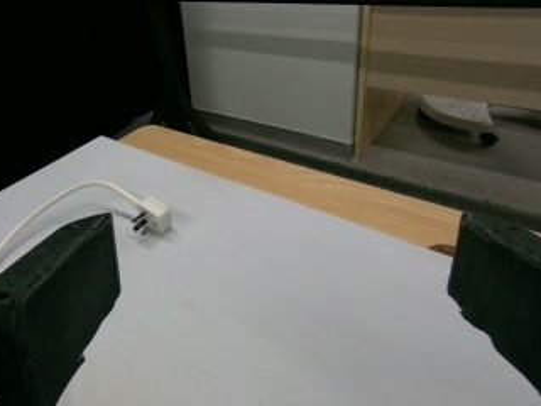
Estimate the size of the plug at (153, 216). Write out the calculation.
Physical size ≈ 3.4 cm
Edges: (148, 230), (160, 202)
Apparent size = √((160 − 148)² + (230 − 202)²) = 30 px
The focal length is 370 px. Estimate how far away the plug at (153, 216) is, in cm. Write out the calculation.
Depth = focal length × physical size / apparent size = 370 × 3.4 / 30 = 41.9 cm
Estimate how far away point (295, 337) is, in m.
0.293
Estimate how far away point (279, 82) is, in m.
1.551
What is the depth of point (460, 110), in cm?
157.7
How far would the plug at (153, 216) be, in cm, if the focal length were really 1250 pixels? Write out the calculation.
Depth = focal length × physical size / apparent size = 1250 × 3.4 / 30 = 141.7 cm
